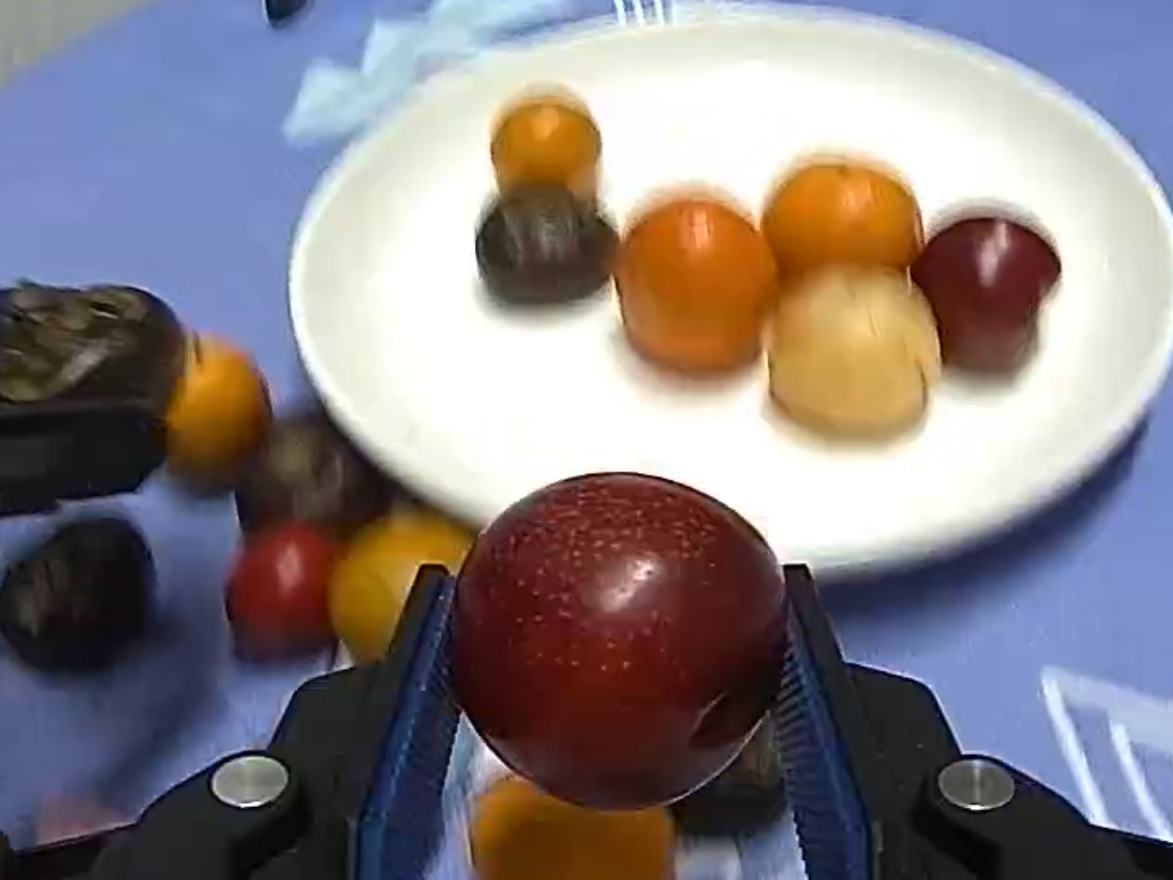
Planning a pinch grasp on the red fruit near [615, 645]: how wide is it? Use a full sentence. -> To fit around the red fruit near [615, 645], the fingers should spread 3.5 centimetres.
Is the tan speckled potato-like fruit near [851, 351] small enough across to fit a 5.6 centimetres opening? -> yes
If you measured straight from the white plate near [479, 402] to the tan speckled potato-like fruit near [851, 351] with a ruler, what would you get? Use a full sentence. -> The segment joining the white plate near [479, 402] and the tan speckled potato-like fruit near [851, 351] has a length of 10.0 centimetres.
